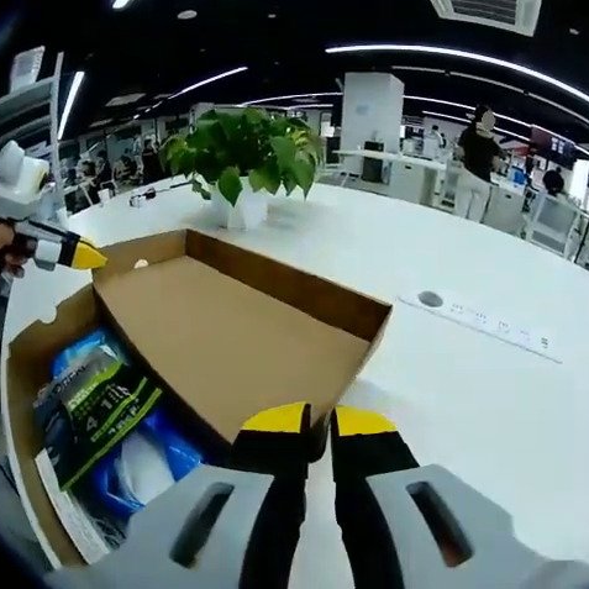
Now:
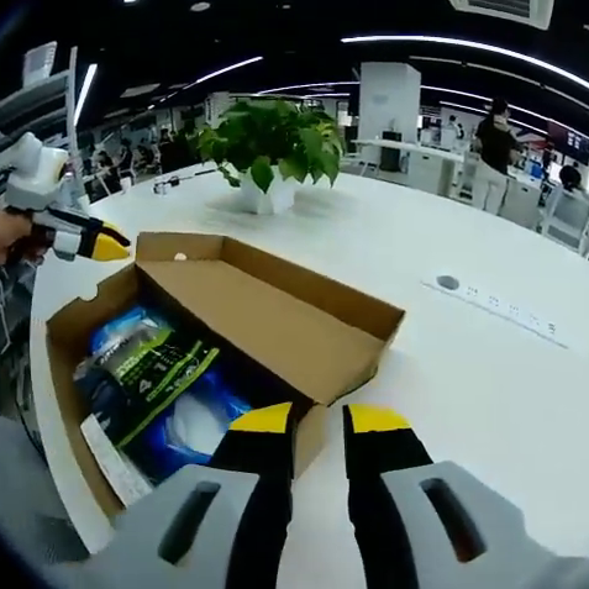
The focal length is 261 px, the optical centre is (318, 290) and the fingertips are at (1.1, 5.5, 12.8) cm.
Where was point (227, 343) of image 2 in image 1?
[167, 384]
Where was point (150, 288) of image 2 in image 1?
[105, 311]
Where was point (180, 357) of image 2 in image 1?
[125, 395]
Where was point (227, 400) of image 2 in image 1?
[169, 444]
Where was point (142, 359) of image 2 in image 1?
[92, 393]
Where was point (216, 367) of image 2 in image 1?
[158, 410]
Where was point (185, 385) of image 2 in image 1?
[128, 428]
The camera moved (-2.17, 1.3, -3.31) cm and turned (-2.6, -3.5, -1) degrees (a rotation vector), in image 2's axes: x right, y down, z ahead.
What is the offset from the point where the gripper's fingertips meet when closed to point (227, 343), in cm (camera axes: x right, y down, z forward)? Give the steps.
In image 1: (167, 384)
Lens distortion: too large to triangulate
Depth by eye ≈ 18.3 cm
Right of the camera ≈ -6.8 cm
Down from the camera ≈ 4.0 cm
From the fingertips = (right, down, depth) - fingertips = (-6.8, 4.0, 18.3) - (1.1, 5.5, 12.8) = (-7.9, -1.5, 5.5) cm
Between the fingers? no
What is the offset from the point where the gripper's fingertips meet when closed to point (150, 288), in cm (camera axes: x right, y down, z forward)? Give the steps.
In image 1: (105, 311)
Lens distortion: too large to triangulate
Depth by eye ≈ 26.3 cm
Right of the camera ≈ -20.1 cm
Down from the camera ≈ -0.3 cm
From the fingertips = (right, down, depth) - fingertips = (-20.1, -0.3, 26.3) - (1.1, 5.5, 12.8) = (-21.2, -5.8, 13.5) cm
Between the fingers? no
